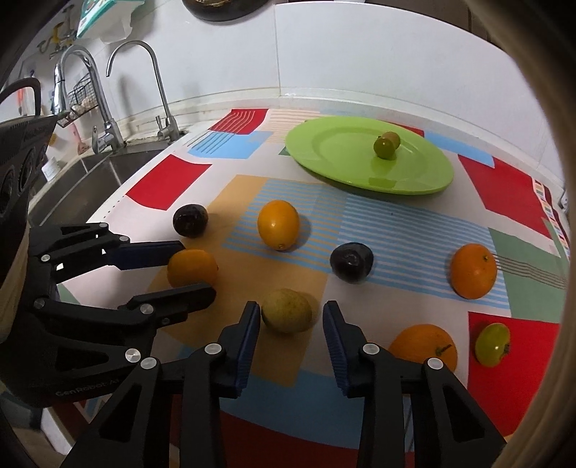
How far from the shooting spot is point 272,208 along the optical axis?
0.513 ft

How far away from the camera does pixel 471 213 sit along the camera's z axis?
189 mm

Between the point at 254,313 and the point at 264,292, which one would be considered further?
the point at 264,292

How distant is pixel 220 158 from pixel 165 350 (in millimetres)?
251

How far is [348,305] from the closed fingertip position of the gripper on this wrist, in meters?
0.036

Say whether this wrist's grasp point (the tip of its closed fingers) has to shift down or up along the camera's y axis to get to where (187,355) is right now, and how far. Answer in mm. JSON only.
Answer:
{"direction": "down", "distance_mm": 31}

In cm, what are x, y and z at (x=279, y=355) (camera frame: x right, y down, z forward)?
(-0.7, 6.2, 11.8)

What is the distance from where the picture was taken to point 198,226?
171 mm

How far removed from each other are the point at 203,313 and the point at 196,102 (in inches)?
19.85

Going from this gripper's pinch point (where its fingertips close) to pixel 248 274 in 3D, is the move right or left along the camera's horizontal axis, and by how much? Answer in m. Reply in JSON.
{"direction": "left", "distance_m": 0.031}

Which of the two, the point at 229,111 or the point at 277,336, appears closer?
the point at 277,336

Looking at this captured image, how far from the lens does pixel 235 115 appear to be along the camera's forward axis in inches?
14.92

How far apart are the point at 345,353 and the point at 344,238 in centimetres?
10.8

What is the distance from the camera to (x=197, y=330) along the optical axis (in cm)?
12.8

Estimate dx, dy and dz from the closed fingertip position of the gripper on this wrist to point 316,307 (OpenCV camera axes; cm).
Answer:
(1.5, 0.1, 0.8)

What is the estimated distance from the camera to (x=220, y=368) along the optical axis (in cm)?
7.0

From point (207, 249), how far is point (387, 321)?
14.5 cm

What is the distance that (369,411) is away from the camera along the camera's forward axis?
0.053m

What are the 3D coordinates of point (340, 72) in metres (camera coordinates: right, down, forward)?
(0.087, -0.310, 0.296)

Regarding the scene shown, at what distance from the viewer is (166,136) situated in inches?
14.69

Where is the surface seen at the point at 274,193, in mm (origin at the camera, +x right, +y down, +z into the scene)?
(-17, -54, 215)

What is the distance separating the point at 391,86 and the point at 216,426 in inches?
17.95

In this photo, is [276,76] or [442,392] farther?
[276,76]

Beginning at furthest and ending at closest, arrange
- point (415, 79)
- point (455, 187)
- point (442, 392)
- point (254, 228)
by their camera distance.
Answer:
point (415, 79) → point (455, 187) → point (254, 228) → point (442, 392)

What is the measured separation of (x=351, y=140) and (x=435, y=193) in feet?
0.463

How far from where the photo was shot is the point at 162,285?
0.150m

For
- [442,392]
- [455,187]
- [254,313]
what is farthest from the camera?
[455,187]
